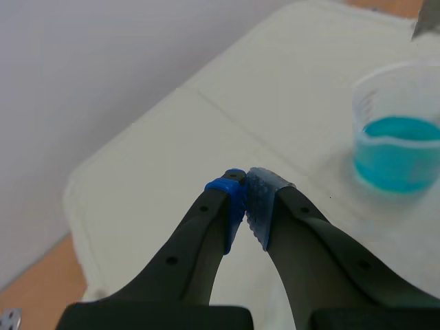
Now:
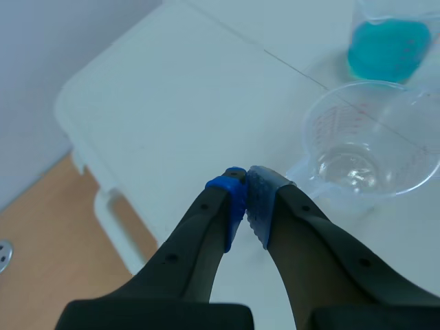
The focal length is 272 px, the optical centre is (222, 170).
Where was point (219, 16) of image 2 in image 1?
[225, 105]
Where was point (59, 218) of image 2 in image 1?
[68, 288]
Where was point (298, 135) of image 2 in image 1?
hidden
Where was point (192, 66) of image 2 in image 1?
[193, 157]
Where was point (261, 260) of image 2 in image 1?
out of view
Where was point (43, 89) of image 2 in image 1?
[67, 163]
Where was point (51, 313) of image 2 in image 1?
out of view
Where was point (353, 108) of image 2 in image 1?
[358, 221]
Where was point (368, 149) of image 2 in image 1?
hidden
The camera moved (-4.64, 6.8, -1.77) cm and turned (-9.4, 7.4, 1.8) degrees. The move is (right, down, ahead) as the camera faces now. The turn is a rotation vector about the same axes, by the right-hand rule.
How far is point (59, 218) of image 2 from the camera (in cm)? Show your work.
In image 1: (68, 288)
Lens distortion: small
With the camera's turn undone = (68, 288) rotated by (9.4, -7.4, -1.8) degrees = (32, 251)
Parallax in y = 251 - 218 = 33 px
Pixels from centre = 251 - 170 = 81 px
Depth = (focal length * move down - pixels from centre * move ahead) / parallax = (272 * 6.8 - 81 * (-1.77)) / 33 = (1849.6 - (-143.37)) / 33 = 1992.97 / 33 = 60.4 cm
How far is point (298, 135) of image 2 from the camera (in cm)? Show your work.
In image 1: hidden, so can't triangulate
Depth by eye ~ 29.3 cm
